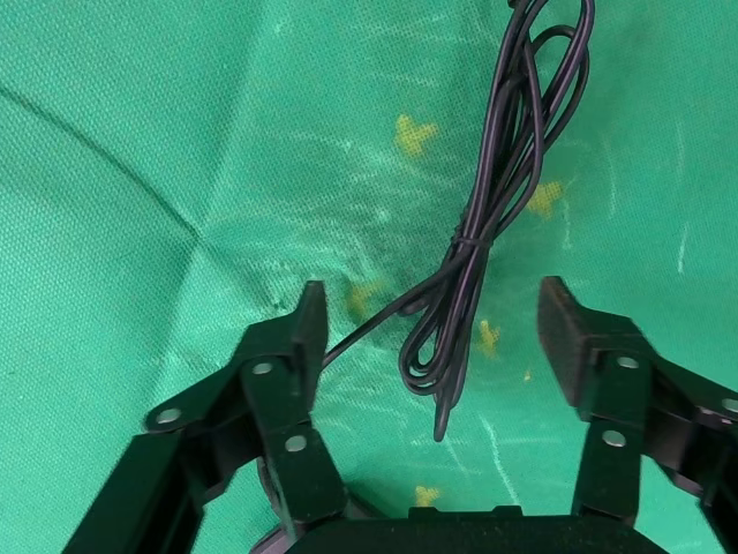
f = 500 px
Can you measure pixel (x=298, y=122) to pixel (x=308, y=150) in metres? Use a full sentence.
Answer: The direct distance between pixel (x=298, y=122) and pixel (x=308, y=150) works out to 0.009 m.
How far back from the lens is pixel (x=308, y=150) in metres? Use a full sentence.
Answer: The scene depth at pixel (x=308, y=150) is 0.173 m.
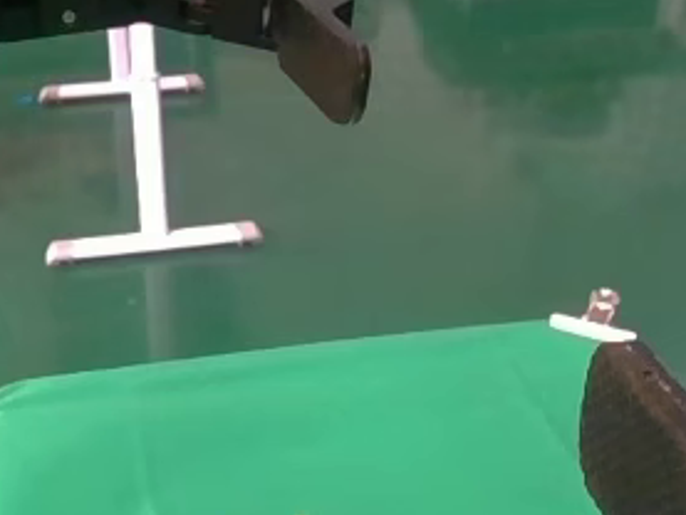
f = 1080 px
Can you measure pixel (x=647, y=489) to pixel (x=563, y=414) in metres? Use a full sentence.
Answer: The direct distance between pixel (x=647, y=489) and pixel (x=563, y=414) works out to 0.818 m.
How far back from the lens is pixel (x=365, y=389) in metres? Use a full sentence.
Answer: The scene depth at pixel (x=365, y=389) is 0.939 m.
